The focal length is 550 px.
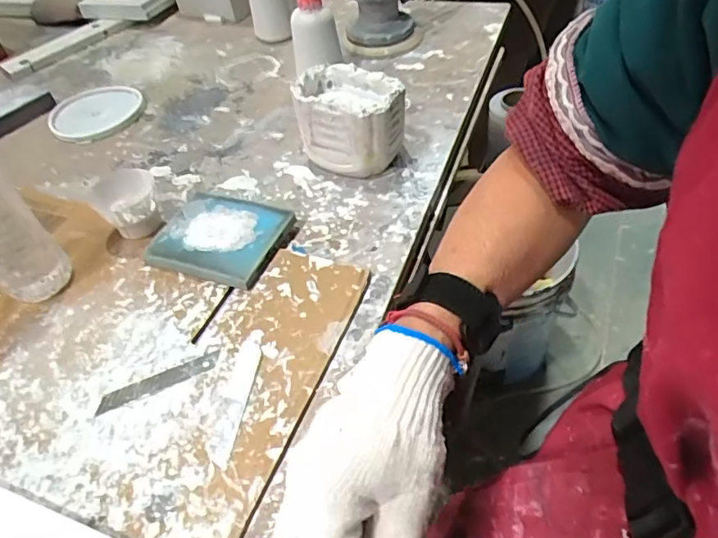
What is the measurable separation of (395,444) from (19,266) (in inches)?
15.34

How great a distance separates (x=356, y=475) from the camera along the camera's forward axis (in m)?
0.252

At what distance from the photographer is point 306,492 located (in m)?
0.267

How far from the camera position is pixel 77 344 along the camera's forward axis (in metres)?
0.472

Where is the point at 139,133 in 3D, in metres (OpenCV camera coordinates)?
(-0.281, -0.174, 0.700)

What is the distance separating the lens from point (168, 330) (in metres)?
0.471

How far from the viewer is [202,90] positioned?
2.485ft

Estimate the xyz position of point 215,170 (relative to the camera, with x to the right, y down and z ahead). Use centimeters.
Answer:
(-16.4, -11.2, 62.8)

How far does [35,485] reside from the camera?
391mm

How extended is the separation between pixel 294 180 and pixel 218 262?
0.490 feet

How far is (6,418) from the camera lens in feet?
1.410

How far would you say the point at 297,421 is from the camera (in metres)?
0.403

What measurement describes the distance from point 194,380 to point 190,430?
1.65 inches

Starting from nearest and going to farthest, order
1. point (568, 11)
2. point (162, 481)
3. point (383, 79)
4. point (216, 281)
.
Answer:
1. point (162, 481)
2. point (216, 281)
3. point (383, 79)
4. point (568, 11)

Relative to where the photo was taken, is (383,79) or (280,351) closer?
(280,351)

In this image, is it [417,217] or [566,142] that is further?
[417,217]

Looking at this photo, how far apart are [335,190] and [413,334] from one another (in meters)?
0.322

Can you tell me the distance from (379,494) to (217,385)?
0.696ft

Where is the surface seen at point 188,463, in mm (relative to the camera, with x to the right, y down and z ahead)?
(-121, 138, 388)

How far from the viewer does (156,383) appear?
437mm

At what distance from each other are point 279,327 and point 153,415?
4.62 inches

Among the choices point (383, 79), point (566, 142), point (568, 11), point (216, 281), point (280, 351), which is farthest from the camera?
point (568, 11)

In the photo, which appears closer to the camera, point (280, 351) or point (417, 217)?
point (280, 351)
